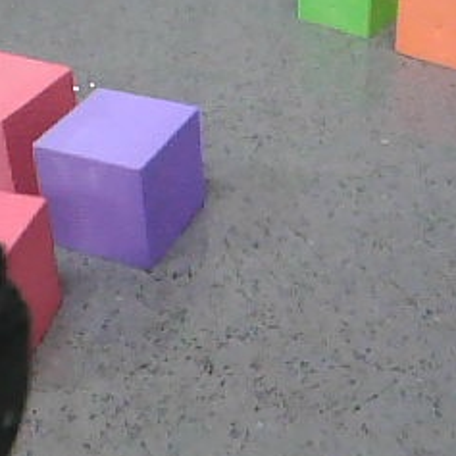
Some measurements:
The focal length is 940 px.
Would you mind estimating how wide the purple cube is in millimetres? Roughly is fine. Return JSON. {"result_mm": 90}
